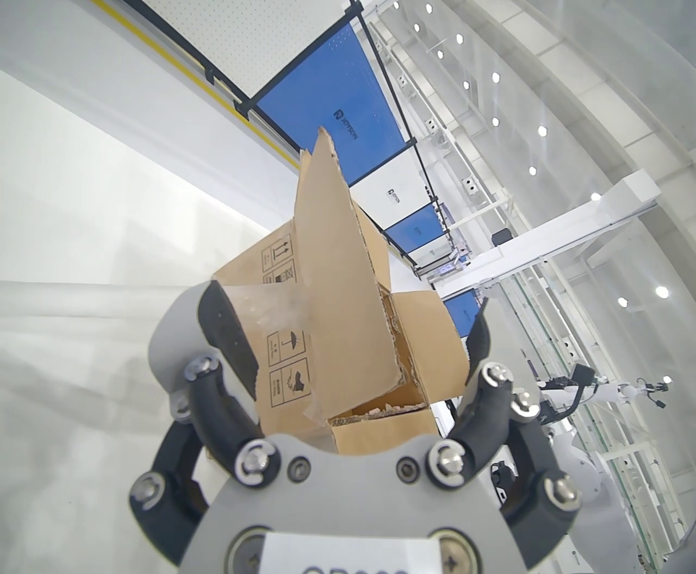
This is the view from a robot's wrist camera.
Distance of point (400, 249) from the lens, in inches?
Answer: Somewhere near 199.6 in.
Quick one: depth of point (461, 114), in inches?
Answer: Roughly 267.8 in.
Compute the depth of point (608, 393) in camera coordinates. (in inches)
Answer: About 59.7 in from the camera.
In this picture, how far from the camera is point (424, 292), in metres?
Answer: Around 0.568 m.
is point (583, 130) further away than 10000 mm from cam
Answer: no
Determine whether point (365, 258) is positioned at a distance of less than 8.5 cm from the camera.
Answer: no
